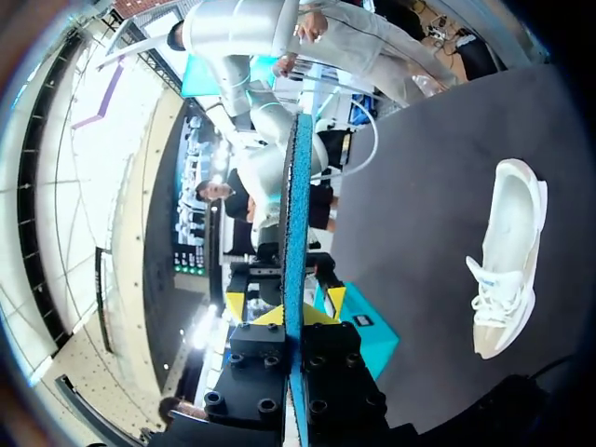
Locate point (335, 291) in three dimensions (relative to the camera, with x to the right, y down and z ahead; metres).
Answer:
(0.041, 0.066, 0.194)

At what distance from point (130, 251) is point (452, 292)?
6415 mm

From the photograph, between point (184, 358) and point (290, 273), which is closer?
point (290, 273)

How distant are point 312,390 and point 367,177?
29.45 inches

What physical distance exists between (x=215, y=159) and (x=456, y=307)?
6713mm

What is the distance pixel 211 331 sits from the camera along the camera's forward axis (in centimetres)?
556.2

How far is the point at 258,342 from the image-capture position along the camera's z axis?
7.0cm

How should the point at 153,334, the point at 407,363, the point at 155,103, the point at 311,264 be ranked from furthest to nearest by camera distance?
1. the point at 153,334
2. the point at 155,103
3. the point at 407,363
4. the point at 311,264

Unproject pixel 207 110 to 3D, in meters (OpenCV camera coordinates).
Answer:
(-2.501, -3.297, 4.405)

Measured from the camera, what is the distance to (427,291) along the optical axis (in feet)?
1.18

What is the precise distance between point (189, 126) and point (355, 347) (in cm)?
696.9

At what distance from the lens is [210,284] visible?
20.547 ft

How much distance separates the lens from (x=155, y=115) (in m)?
3.79

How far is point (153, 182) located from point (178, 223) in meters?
1.72

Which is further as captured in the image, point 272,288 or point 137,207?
point 137,207

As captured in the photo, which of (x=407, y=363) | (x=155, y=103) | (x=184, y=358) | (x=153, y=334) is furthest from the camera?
(x=184, y=358)

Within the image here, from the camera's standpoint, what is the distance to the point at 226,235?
246.26 inches

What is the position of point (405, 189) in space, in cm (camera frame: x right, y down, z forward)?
(30.3, -10.7, 48.2)

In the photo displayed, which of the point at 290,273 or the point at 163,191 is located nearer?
the point at 290,273

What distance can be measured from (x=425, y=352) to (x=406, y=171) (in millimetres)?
471

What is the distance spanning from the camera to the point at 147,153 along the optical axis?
13.254ft

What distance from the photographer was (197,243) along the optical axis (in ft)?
19.63

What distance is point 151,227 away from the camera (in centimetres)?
464.7
